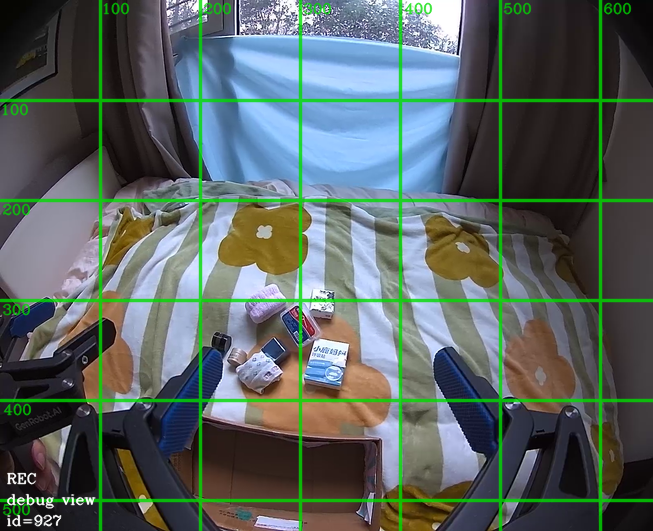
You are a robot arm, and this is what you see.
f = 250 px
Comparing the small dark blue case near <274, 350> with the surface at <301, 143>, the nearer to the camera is the small dark blue case near <274, 350>.
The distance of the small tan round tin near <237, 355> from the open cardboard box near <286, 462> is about 8.7 in.
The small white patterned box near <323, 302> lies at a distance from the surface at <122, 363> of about 19.4 in.
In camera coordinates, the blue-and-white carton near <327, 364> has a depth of 16.7 in.
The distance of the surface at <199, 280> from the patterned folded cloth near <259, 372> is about 10.8 in.
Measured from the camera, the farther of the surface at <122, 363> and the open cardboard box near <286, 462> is the surface at <122, 363>.
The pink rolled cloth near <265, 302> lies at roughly 19.3 in from the camera.
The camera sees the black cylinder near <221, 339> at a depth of 18.3 in.
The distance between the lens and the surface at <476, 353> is 17.3 in.
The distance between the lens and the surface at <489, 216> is 29.8 in.
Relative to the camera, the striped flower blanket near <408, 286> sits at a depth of 22.9 in.
